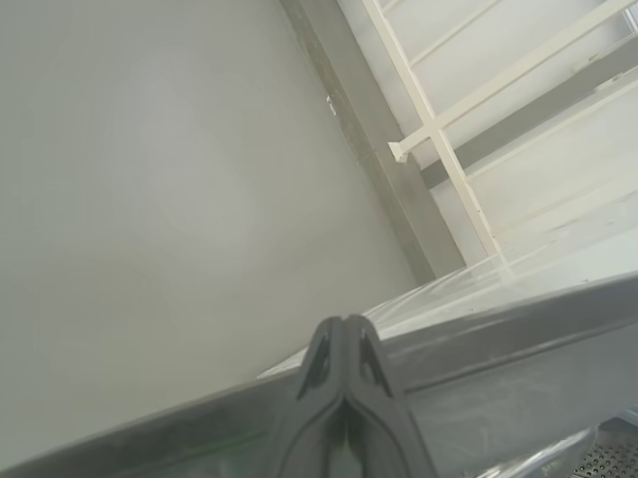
Q: Work out how far pixel (268, 285) is from the camera's viewpoint.
[A] 83 cm
[B] 48 cm
[C] 144 cm
[D] 251 cm
A: [A]
Q: Tell me by how much pixel (438, 24) is farther from the camera than pixel (93, 289).
[A] 48 cm
[B] 34 cm
[C] 17 cm
[D] 24 cm
A: [A]
Q: depth from camera for pixel (54, 184)
[A] 66 cm
[B] 105 cm
[C] 41 cm
A: [A]
Q: What's the distance to pixel (66, 200) from the camera position?
[A] 66 cm
[B] 31 cm
[C] 142 cm
[D] 14 cm
A: [A]
